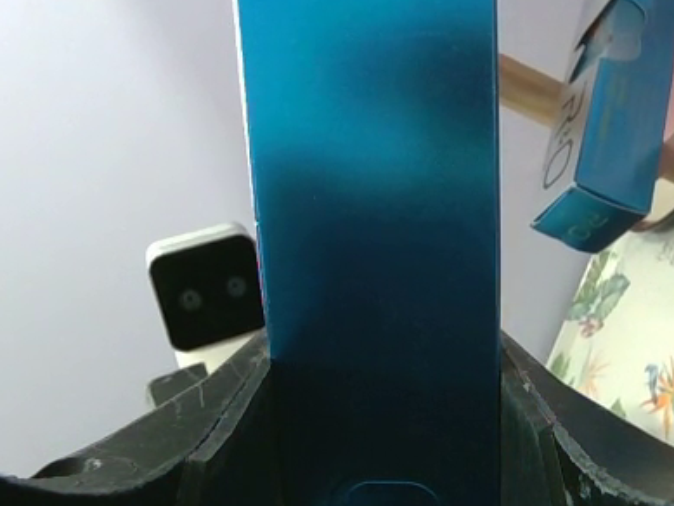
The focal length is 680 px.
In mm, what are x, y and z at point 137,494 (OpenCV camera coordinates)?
(-17, 21, 60)

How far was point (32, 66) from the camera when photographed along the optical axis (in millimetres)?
781

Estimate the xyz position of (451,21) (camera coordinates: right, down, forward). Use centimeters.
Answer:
(1.7, -3.5, 10.1)

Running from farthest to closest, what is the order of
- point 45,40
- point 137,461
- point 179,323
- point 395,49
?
point 45,40 → point 179,323 → point 395,49 → point 137,461

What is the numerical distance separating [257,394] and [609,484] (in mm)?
57

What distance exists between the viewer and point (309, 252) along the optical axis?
0.365ft

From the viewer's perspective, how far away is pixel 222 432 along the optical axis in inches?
3.58

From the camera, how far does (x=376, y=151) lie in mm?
107

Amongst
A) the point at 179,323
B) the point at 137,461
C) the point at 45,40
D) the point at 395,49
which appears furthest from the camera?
the point at 45,40

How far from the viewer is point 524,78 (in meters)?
0.424

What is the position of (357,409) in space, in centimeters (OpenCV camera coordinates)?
(0.4, 2.7, 11.6)

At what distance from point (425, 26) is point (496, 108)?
0.016m

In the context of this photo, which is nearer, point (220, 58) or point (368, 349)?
point (368, 349)

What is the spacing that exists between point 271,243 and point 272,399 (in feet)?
0.091

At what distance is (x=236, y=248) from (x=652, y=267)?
1.724ft

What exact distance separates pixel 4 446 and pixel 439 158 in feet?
2.769

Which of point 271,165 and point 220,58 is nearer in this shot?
point 271,165

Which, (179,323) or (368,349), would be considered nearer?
(368,349)

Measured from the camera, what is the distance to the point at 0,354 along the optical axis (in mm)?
804

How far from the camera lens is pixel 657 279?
64.0 cm

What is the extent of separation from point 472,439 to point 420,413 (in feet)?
0.033

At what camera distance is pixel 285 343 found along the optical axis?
116 mm

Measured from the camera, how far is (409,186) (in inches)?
4.23
